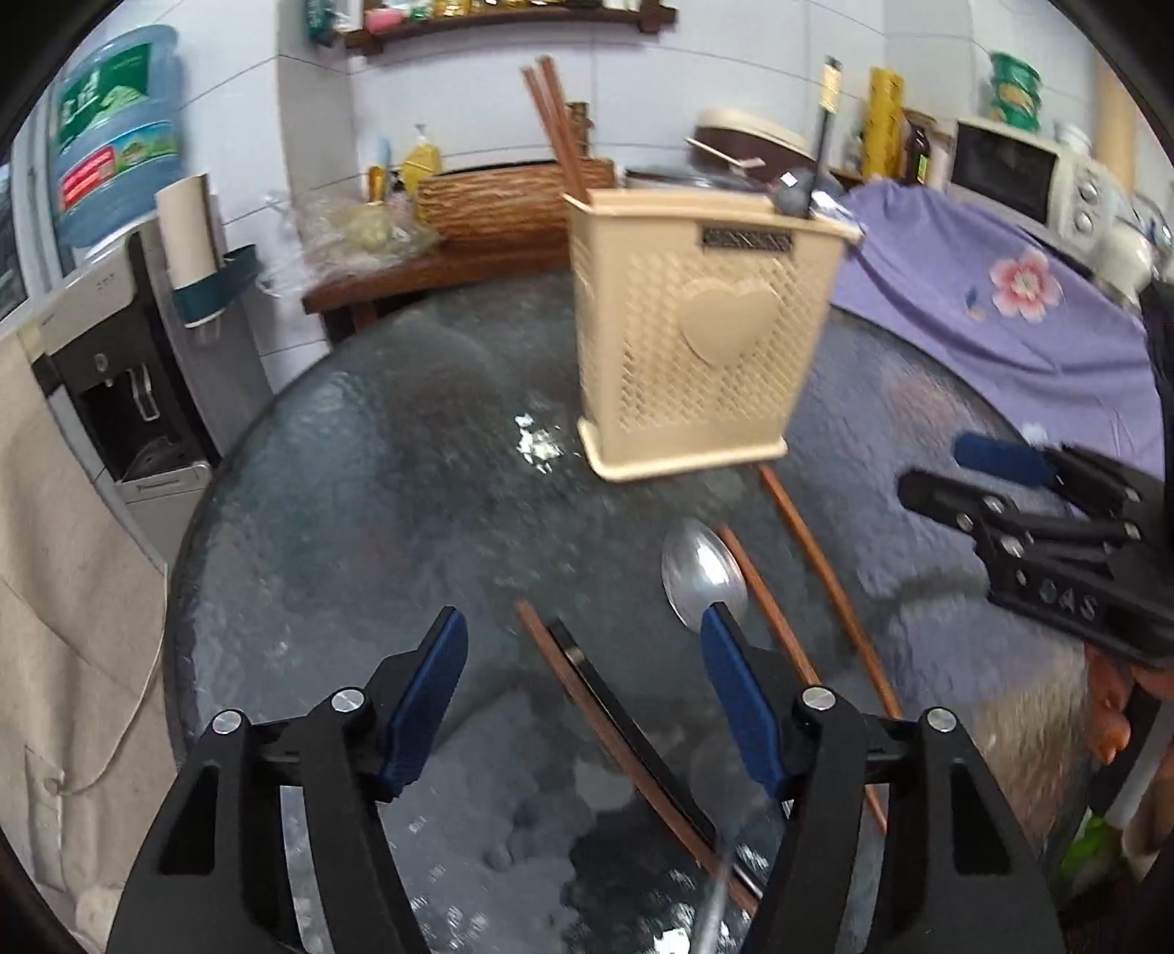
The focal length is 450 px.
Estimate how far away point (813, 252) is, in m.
0.182
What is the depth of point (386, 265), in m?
0.665
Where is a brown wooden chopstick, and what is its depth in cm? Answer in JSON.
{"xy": [768, 475], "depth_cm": 26.7}
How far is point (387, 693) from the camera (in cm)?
7.6
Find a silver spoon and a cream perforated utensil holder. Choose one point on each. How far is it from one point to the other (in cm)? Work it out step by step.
Silver spoon: at (698, 571), depth ≈ 19.8 cm
Cream perforated utensil holder: at (703, 293), depth ≈ 19.1 cm
Difference in the image plane ≈ 12.9 cm
Depth difference = 19.8 - 19.1 = 0.7 cm
Distance = sqrt(difference in the image plane^2 + depth difference^2) = sqrt(12.9^2 + 0.7^2) = 12.9 cm
